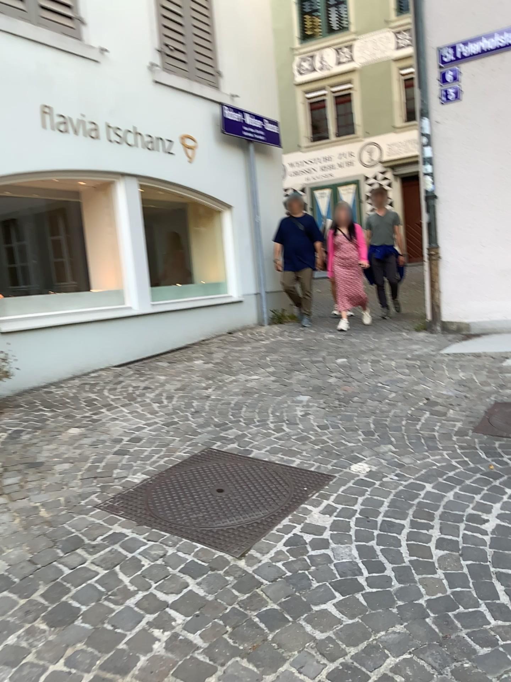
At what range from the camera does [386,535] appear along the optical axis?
2.20 m

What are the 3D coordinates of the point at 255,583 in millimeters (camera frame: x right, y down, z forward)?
(4, 862, 1958)

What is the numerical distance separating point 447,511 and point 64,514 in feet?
5.42

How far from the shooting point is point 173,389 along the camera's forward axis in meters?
4.53

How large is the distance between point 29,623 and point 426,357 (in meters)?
3.91

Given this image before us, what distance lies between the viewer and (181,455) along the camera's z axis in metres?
3.16

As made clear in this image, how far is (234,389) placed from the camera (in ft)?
14.6

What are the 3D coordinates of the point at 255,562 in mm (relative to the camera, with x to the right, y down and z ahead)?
(4, 840, 2086)

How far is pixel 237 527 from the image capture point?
233 cm

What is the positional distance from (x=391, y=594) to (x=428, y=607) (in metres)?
0.12

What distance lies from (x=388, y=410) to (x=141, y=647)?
93.4 inches

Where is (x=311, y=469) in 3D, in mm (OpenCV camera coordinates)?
(290, 688, 2885)

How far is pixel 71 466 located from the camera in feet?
9.98

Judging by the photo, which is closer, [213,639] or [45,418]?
[213,639]

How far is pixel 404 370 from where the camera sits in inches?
180

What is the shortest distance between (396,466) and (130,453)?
146 cm

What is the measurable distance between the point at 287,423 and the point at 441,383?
1.32 m

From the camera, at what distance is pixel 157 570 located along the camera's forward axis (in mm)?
2068

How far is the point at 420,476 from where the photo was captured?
270 centimetres
